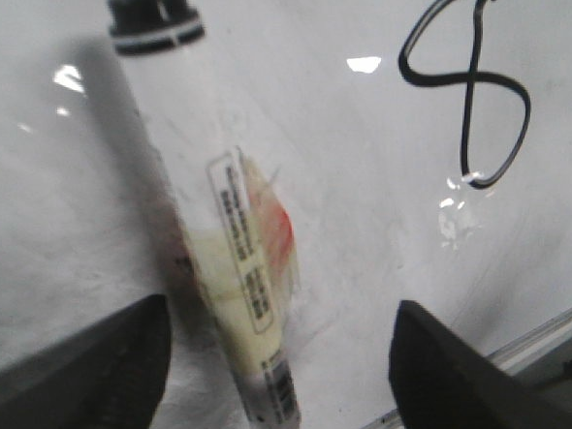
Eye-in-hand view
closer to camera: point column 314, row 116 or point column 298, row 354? point column 314, row 116
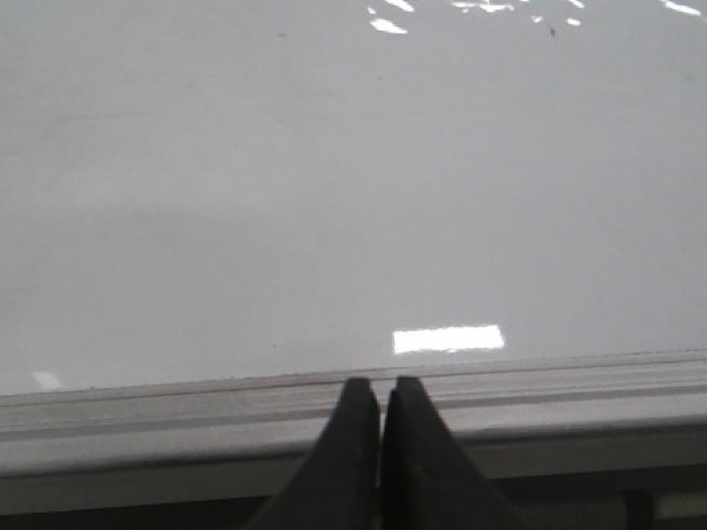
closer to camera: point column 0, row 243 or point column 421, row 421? point column 421, row 421
